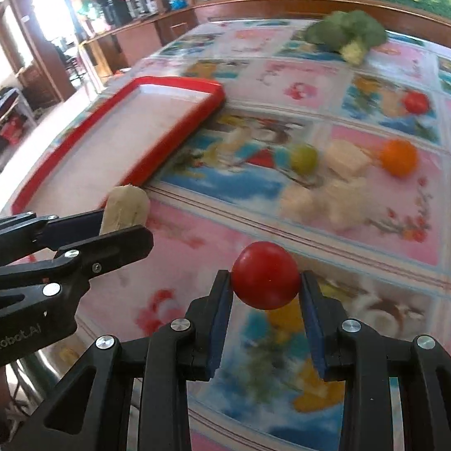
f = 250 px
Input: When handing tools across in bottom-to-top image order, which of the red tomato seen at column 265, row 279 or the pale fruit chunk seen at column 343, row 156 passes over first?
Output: The red tomato
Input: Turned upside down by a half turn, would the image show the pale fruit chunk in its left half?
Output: Yes
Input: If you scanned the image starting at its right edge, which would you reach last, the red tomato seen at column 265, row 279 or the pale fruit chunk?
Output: The red tomato
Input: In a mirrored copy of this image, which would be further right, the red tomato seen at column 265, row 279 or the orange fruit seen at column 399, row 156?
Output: The red tomato
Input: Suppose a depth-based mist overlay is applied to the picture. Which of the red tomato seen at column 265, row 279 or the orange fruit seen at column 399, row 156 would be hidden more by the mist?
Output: The orange fruit
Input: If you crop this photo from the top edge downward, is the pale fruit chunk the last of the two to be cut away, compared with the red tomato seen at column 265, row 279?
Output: No
